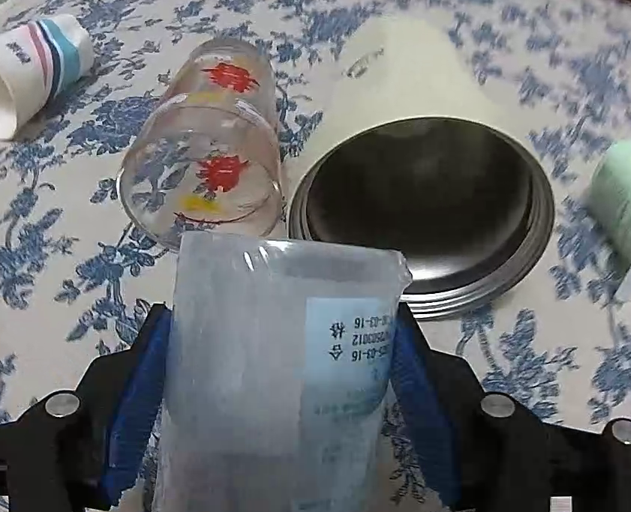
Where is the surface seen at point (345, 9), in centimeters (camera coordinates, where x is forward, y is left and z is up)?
(37.2, -3.0, 21.9)

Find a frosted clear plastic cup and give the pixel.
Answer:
(273, 401)

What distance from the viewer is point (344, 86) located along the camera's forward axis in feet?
0.554

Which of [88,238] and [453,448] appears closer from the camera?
[453,448]

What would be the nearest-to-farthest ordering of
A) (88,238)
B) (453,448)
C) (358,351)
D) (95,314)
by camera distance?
(453,448) → (358,351) → (95,314) → (88,238)

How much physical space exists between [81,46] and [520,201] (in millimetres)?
289

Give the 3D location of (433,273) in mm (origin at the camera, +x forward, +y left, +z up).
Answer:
(186, -48, -8)

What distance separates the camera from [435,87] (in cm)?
13.5

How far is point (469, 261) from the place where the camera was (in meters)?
0.181

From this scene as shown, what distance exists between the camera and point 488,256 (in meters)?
0.176

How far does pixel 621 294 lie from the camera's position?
18.4 centimetres

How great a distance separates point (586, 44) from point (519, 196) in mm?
334

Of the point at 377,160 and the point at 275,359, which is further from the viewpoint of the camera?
the point at 377,160

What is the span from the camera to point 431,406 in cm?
8.2

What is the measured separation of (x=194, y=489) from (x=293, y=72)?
272 mm

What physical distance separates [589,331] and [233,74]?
0.198 metres

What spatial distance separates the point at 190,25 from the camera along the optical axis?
0.346 metres

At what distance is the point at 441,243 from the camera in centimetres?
18.8
